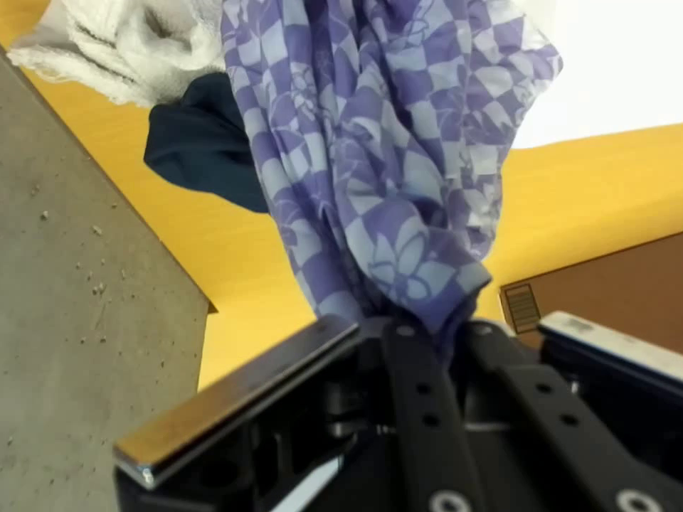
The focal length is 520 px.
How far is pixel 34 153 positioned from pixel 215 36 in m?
0.250

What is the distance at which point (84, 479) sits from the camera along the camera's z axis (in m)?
0.484

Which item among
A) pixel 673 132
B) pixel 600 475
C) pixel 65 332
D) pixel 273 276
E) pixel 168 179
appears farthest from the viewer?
pixel 273 276

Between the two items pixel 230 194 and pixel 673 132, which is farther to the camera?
pixel 673 132

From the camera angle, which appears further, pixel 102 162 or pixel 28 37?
pixel 102 162

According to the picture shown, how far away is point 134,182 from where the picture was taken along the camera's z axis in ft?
1.996

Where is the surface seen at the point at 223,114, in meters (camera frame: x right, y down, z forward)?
(-0.092, -0.110, 0.401)

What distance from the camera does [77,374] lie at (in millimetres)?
501

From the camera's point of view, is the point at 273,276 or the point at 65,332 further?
the point at 273,276

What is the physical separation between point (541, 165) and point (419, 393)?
561mm

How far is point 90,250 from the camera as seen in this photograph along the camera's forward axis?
0.554 metres

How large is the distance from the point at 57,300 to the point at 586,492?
520 millimetres

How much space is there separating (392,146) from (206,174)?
0.942ft

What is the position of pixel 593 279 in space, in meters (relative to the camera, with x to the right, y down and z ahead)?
(0.360, 0.033, 0.757)

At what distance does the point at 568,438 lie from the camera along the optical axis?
8.4 centimetres

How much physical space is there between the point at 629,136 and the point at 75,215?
598mm

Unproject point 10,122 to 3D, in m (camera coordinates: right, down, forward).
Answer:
(-0.305, -0.123, 0.473)

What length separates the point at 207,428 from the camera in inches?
3.57

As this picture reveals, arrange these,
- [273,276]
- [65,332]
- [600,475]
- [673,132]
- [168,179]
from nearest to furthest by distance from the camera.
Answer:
[600,475]
[168,179]
[65,332]
[673,132]
[273,276]

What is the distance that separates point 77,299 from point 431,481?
0.527 metres

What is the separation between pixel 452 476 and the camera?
0.074 meters

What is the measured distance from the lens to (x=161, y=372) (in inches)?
25.69

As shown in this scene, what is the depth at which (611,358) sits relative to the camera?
11.6 cm
